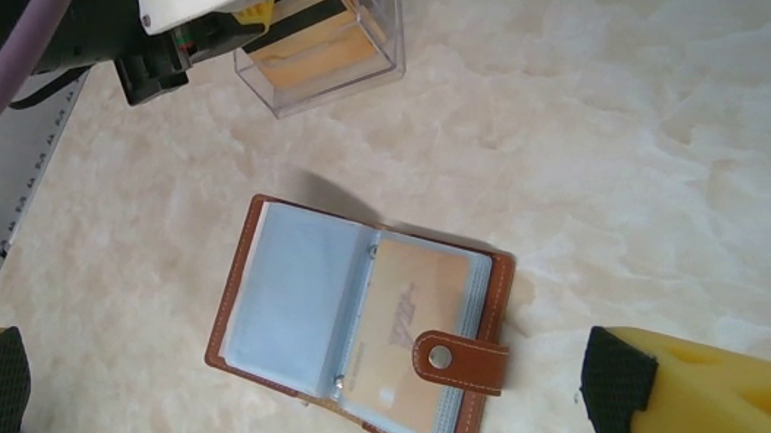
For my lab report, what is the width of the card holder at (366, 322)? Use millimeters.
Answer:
98mm
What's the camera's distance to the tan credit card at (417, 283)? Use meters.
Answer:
0.29m
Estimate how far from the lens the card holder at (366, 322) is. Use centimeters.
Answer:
30cm
